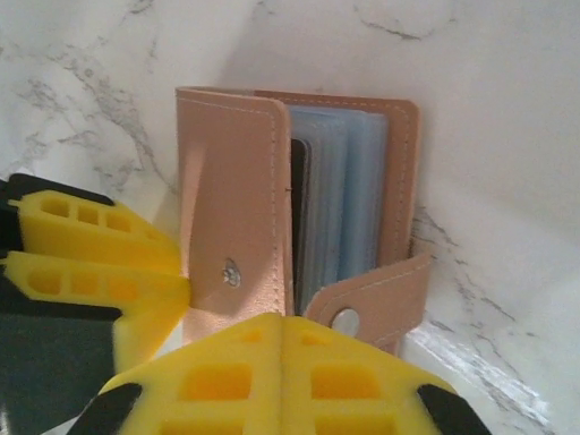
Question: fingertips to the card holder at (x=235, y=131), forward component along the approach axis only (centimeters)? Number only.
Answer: 3.7

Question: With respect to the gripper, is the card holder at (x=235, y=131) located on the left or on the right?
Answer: left

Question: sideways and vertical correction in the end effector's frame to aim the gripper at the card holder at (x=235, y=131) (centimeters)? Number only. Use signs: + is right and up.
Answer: [-1.2, 3.2]

